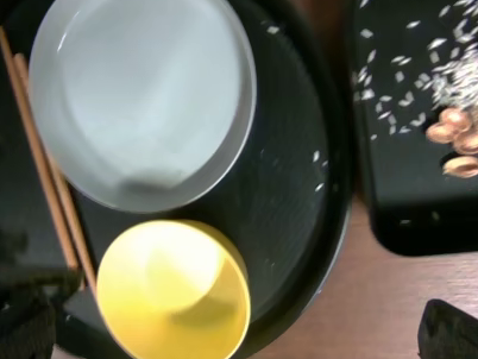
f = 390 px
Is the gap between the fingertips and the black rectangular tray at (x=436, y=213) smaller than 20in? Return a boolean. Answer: True
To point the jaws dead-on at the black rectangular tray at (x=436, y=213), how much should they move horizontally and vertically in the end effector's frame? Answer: 5.6in to the right; 2.6in down
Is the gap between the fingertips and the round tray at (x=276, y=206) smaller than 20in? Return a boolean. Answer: True
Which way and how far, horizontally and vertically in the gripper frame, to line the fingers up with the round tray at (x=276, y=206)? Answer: 1.2in to the right; 2.9in down
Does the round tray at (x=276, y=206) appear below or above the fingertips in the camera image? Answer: Above
